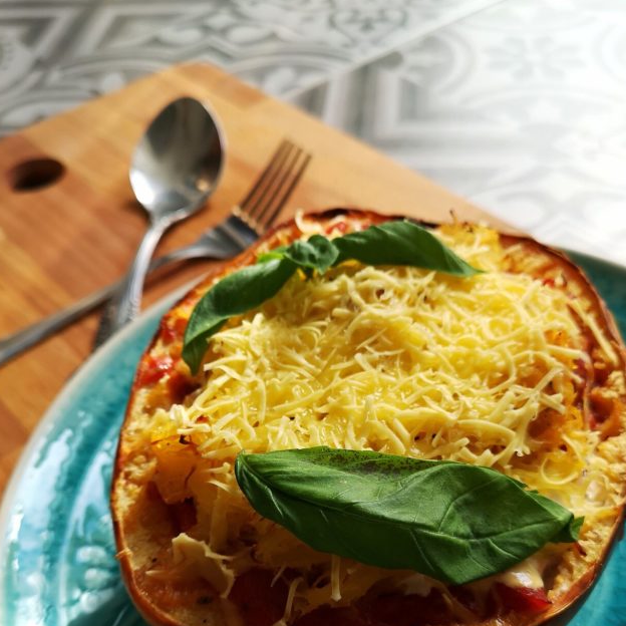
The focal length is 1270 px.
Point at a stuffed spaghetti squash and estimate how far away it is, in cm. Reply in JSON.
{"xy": [405, 407], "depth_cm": 32.4}
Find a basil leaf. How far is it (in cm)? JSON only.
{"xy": [404, 511], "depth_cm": 29.4}
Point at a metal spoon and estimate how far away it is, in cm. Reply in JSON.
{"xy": [165, 192], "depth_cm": 53.7}
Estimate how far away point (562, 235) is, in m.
0.551
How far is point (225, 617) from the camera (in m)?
0.319
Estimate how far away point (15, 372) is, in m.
0.464
